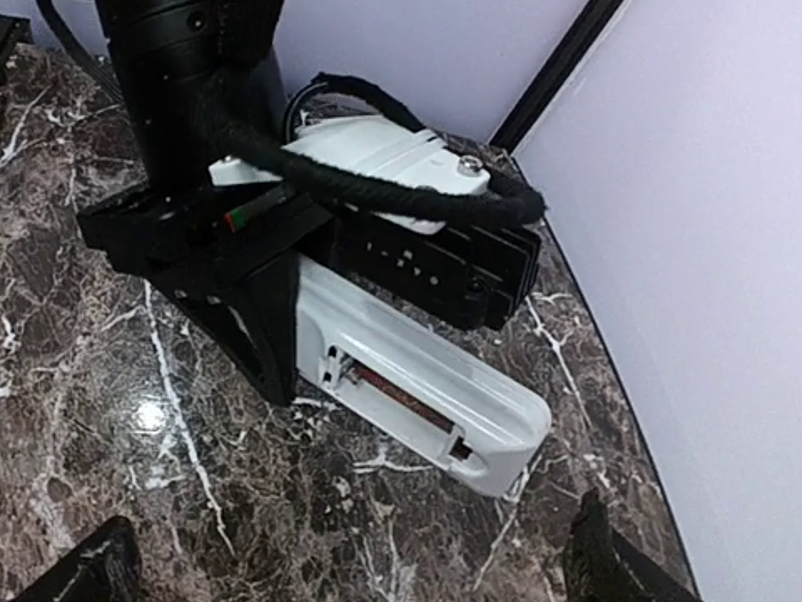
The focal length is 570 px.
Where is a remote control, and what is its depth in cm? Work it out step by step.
Position in the image: (420, 397)
Endpoints: (298, 318), (533, 459)
Span in pixels = √((533 − 298)² + (459 − 318)²) = 274 px
True span ≈ 9.3 cm
Depth = focal length × true span / span in pixels = 570 × 9.3 / 274 = 19.3 cm
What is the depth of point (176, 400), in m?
0.389
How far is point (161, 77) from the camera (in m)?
0.164
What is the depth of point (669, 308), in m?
0.597
